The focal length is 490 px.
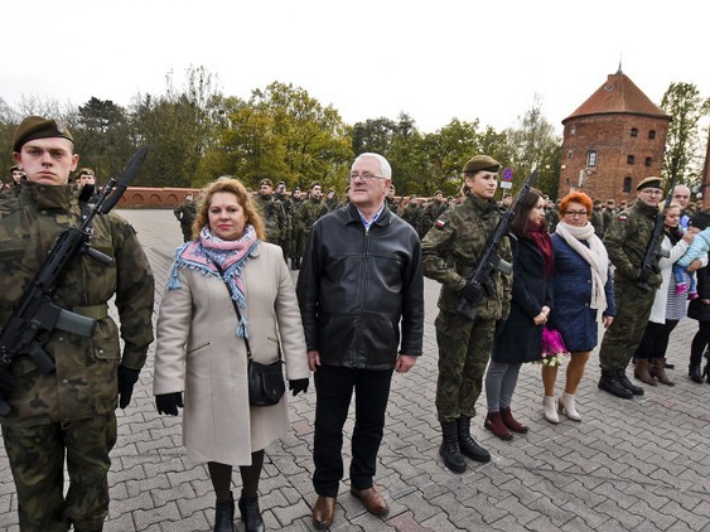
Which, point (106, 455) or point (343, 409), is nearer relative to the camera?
point (106, 455)

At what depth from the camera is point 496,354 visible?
4.16 m

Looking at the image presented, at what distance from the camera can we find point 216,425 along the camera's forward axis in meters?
2.69

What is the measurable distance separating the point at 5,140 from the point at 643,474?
140 ft

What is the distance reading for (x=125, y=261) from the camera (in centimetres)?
255

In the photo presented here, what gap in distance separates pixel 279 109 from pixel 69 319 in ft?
113

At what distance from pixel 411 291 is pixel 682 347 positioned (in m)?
6.64

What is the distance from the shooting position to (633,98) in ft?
173

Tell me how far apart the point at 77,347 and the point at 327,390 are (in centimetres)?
137

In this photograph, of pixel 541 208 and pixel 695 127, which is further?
pixel 695 127

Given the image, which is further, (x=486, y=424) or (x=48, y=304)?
(x=486, y=424)

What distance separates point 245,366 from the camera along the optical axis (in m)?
2.70

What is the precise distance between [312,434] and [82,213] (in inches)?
107

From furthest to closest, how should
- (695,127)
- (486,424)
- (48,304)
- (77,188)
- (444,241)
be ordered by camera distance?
(695,127)
(486,424)
(444,241)
(77,188)
(48,304)

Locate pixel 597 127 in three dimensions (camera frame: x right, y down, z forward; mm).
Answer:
(25727, -14608, 52150)

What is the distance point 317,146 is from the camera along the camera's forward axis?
34751 mm

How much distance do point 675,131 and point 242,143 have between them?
46227mm

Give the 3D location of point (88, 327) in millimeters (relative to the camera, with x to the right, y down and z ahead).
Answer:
(-1202, 280, 2283)

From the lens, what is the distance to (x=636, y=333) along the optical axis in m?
5.27

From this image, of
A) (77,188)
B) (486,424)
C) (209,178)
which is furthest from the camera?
(209,178)

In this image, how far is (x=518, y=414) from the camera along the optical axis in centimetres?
484

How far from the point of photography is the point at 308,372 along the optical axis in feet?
9.47

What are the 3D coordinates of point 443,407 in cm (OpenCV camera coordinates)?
(69, 111, 381)
